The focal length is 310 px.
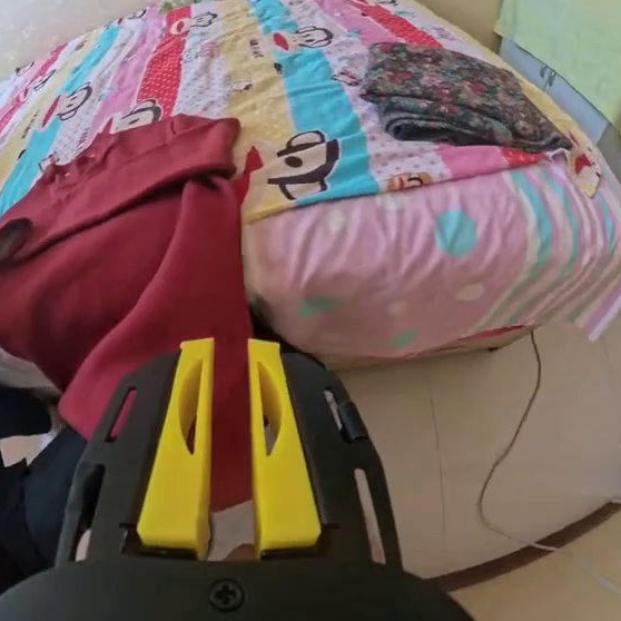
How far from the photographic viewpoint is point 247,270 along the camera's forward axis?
39.3 cm

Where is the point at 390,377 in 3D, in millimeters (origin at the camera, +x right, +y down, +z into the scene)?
(254, 201, 965)

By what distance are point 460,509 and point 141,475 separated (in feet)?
3.529

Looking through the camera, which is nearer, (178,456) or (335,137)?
(178,456)

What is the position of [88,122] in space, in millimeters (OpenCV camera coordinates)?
(-511, -501, 579)

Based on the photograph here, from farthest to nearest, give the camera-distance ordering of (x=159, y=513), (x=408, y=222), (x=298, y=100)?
(x=298, y=100) > (x=408, y=222) > (x=159, y=513)

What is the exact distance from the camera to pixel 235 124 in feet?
1.616

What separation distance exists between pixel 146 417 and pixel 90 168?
1.983ft

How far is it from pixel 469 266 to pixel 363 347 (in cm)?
24.9

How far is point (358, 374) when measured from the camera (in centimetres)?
96.7

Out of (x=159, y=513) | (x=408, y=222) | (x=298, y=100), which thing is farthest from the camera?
(x=298, y=100)

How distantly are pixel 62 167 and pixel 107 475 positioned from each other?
0.723m

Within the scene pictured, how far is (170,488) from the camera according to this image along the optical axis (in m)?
0.057

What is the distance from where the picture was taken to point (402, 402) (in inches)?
36.90

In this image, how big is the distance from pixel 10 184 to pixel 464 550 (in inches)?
64.55

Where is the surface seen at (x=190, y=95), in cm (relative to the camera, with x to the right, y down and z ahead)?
(-22.7, -48.3, 57.0)

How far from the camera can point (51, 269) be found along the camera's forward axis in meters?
0.334

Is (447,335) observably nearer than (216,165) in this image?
No

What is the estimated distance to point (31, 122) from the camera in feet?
2.004

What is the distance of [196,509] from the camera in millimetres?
54

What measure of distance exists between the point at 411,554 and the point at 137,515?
104.5 centimetres

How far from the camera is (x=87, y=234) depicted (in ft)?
1.196

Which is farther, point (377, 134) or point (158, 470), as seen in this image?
point (377, 134)
